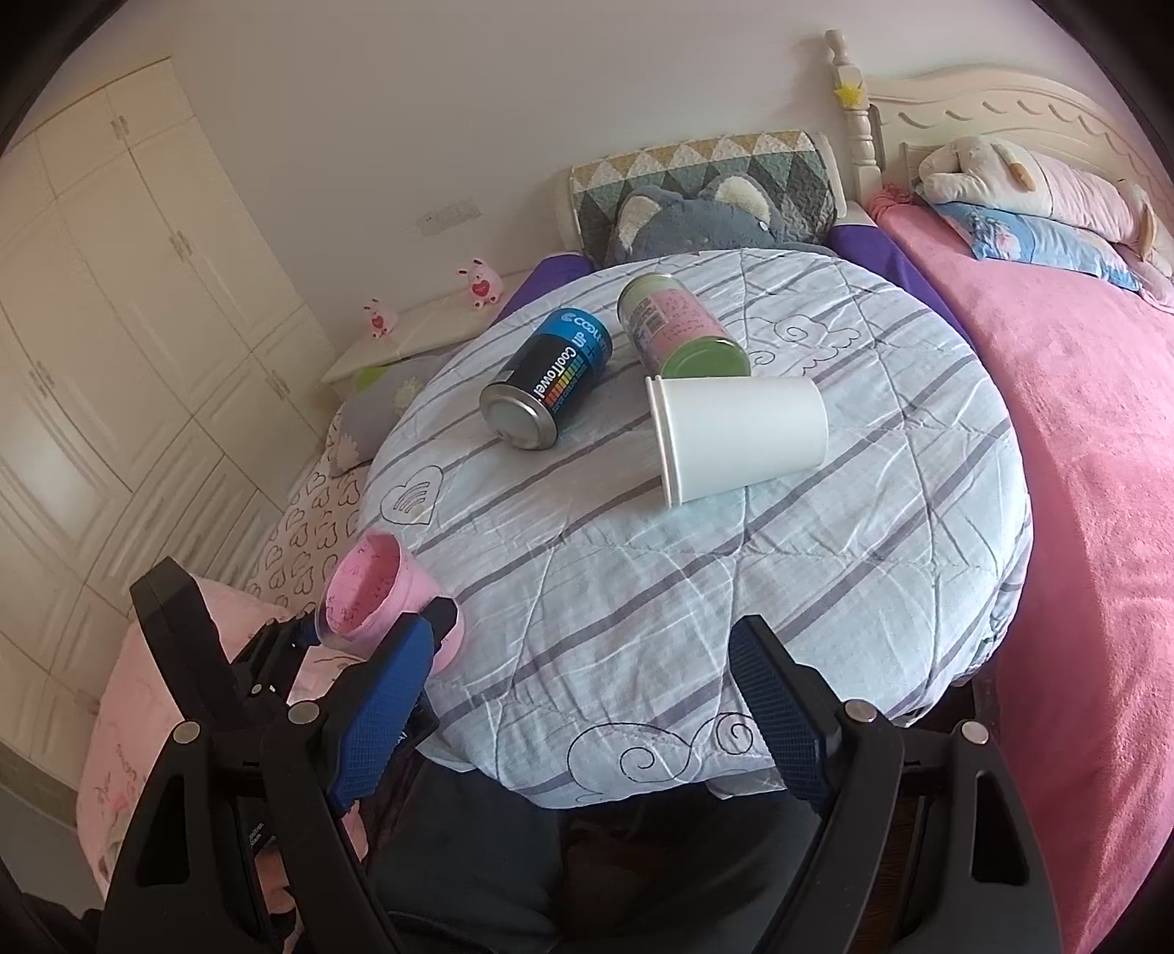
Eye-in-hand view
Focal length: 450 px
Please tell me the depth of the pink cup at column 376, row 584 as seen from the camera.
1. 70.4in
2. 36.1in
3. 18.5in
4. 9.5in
4. 9.5in
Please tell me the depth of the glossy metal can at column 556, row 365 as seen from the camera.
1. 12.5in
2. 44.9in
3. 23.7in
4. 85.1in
1. 12.5in
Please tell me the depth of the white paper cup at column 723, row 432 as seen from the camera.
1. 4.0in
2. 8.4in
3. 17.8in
2. 8.4in
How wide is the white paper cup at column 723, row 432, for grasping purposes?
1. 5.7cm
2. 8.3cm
1. 5.7cm
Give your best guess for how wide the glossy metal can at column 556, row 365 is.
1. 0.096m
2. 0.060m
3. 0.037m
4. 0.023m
2. 0.060m
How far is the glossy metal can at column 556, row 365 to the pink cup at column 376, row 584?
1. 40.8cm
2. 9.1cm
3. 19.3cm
3. 19.3cm
